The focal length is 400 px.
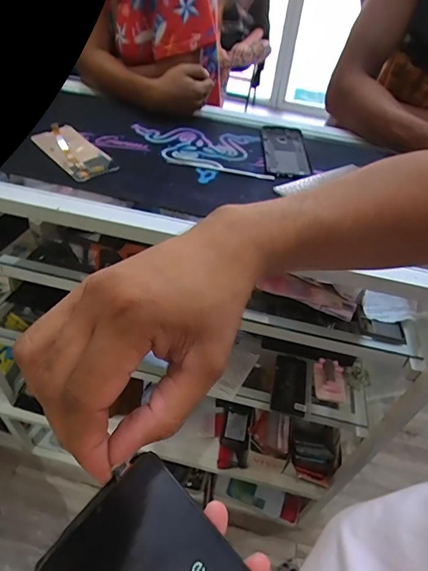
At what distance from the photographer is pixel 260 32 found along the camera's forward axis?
192.6cm

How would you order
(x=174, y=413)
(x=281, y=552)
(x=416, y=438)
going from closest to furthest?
(x=174, y=413)
(x=281, y=552)
(x=416, y=438)

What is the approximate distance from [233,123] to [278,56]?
1.638m

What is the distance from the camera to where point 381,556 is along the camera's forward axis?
0.264 m

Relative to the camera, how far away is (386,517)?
0.966 feet

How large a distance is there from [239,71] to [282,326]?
1923mm

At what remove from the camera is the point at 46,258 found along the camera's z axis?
1037 mm

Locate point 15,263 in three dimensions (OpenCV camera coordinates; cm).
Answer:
(-34.8, -3.8, 70.3)

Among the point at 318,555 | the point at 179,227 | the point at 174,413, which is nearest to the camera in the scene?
the point at 174,413

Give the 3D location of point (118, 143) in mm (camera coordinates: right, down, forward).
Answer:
(-150, -224, 631)

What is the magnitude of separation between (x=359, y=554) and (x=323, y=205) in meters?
0.248

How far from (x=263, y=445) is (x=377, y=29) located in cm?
88.0

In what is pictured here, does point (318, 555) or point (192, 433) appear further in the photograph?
point (192, 433)

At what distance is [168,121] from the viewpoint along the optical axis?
27.48 inches

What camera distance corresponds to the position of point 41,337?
0.635ft

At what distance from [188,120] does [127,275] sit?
58.5cm

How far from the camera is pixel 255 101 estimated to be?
243.4cm

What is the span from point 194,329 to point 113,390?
1.78 inches

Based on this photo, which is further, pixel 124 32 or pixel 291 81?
pixel 291 81

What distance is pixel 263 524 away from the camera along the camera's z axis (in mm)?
1208

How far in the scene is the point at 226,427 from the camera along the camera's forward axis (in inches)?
42.14

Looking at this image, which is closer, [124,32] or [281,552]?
[124,32]

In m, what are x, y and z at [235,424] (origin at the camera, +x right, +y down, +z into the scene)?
(0.058, 0.373, 1.074)
